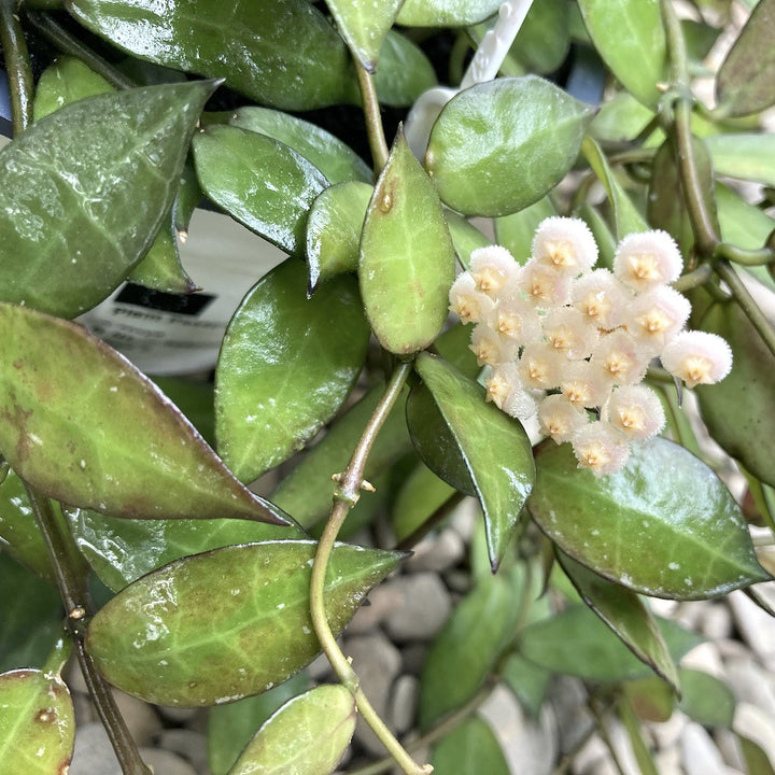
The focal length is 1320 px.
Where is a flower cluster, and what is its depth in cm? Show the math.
Position in the image: (583, 336)
Edge pixels: (463, 273), (715, 381)
Size in pixels = √((715 − 463)² + (381 − 273)²) = 274 px
Actual size ≈ 3.1 cm
Distance from the camera = focal length × actual size ÷ size in pixels = 1320 × 3.1 ÷ 274 = 14.9 cm
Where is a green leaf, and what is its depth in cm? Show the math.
Position in the image: (226, 621)
Edge pixels: (97, 662), (398, 561)
Size in pixels = √((398 − 97)² + (662 − 561)²) = 317 px
Actual size ≈ 3.5 cm
Distance from the camera = focal length × actual size ÷ size in pixels = 1320 × 3.5 ÷ 317 = 14.6 cm
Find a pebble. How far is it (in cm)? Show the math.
Position in the image: (419, 607)
Edge pixels: (404, 642), (435, 574)
Size in pixels = √((435 − 404)² + (642 − 574)²) = 75 px
Actual size ≈ 1.5 cm
Distance from the camera = focal length × actual size ÷ size in pixels = 1320 × 1.5 ÷ 75 = 26.4 cm
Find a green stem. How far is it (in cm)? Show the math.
Position in the image: (320, 572)
Edge pixels: (394, 371), (407, 772)
Size in pixels = √((407 − 394)² + (772 − 371)²) = 401 px
Actual size ≈ 4.4 cm
Distance from the camera = focal length × actual size ÷ size in pixels = 1320 × 4.4 ÷ 401 = 14.5 cm
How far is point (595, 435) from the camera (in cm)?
15.4
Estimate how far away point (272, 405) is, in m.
0.16
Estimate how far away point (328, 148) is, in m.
0.18
